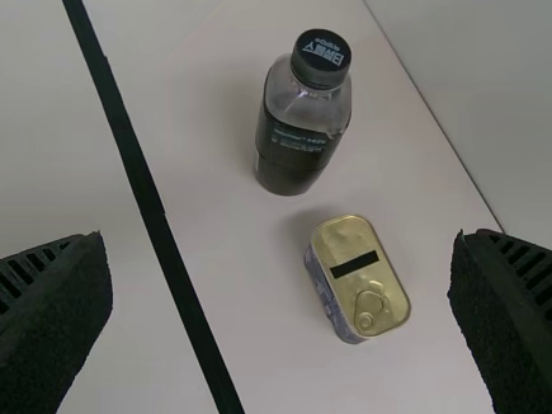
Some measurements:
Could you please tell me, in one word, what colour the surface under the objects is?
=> White
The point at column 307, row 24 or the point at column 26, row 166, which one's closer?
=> point at column 26, row 166
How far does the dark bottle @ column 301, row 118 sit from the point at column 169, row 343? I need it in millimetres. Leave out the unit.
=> 203
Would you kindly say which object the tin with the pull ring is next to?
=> Next to the bottle
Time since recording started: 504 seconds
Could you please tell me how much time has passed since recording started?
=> 504 seconds have passed since recording started.
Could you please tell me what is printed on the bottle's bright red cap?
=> The bottle's cap is actually black, not red, and it has pale lettering on it.
